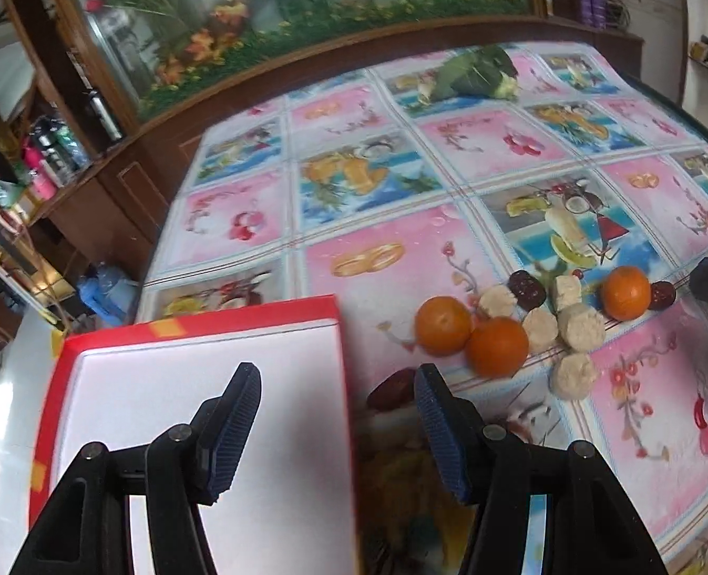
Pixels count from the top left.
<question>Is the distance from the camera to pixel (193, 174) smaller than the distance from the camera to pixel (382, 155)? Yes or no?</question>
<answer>No.</answer>
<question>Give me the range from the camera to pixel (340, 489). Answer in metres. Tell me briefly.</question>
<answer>The camera depth at pixel (340, 489) is 0.142 metres.</answer>
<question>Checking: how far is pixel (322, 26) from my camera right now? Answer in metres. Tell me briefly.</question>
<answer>Measured from the camera, pixel (322, 26) is 0.918 metres away.</answer>
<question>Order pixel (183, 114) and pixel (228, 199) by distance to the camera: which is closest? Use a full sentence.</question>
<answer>In the comparison between pixel (183, 114) and pixel (228, 199), the closer to the camera is pixel (228, 199).</answer>
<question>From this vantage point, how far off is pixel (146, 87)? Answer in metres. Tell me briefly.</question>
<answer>The distance from the camera to pixel (146, 87) is 0.934 metres.</answer>
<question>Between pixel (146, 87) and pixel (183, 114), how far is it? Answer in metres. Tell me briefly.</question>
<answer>From pixel (183, 114) to pixel (146, 87) it is 0.250 metres.</answer>
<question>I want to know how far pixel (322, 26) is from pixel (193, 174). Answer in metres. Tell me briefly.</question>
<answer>Pixel (322, 26) and pixel (193, 174) sit about 0.979 metres from each other.</answer>
